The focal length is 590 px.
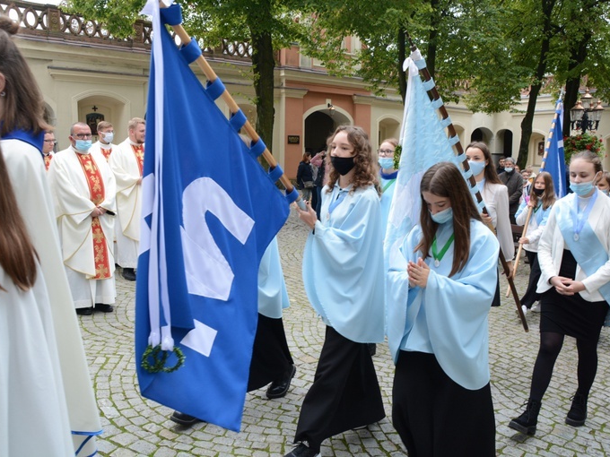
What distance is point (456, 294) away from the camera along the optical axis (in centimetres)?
271

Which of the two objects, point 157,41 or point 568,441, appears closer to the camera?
point 157,41

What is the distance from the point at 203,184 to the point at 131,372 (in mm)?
2759

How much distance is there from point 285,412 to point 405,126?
2071 millimetres

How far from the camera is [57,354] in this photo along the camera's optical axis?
1.89 metres

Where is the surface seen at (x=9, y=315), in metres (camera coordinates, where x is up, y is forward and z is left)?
(-0.25, 1.70, 0.86)

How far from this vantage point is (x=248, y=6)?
13.2 metres

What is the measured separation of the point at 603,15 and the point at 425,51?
6291mm

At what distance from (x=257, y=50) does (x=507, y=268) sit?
1183 cm

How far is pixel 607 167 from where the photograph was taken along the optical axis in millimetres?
28592

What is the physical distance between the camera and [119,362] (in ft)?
16.2

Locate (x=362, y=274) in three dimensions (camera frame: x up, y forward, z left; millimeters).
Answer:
(-281, 3561, -352)

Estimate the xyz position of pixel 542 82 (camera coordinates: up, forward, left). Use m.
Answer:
(4.23, 17.01, -6.89)

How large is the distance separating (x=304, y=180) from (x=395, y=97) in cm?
962

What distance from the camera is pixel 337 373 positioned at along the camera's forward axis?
341 centimetres

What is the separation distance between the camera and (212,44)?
55.6 ft

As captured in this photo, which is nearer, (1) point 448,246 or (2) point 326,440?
(1) point 448,246

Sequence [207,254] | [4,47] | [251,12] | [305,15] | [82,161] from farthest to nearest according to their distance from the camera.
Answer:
[305,15]
[251,12]
[82,161]
[207,254]
[4,47]

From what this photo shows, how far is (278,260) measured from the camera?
4.15m

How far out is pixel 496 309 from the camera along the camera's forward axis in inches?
292

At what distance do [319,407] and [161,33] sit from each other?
2.18 metres

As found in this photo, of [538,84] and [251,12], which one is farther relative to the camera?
[538,84]

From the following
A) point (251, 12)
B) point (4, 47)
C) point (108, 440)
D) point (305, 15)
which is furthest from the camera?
point (305, 15)
